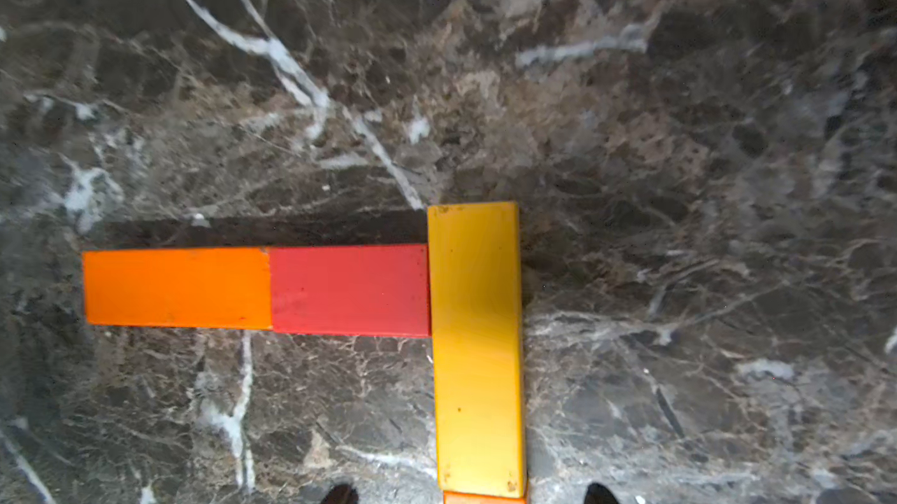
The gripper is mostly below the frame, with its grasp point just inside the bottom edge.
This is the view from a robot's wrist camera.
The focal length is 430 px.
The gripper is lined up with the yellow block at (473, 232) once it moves 0.2 cm to the right and 3.2 cm up.
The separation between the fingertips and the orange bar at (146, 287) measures 15.3 cm.
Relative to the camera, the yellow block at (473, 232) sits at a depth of 14.0 cm.
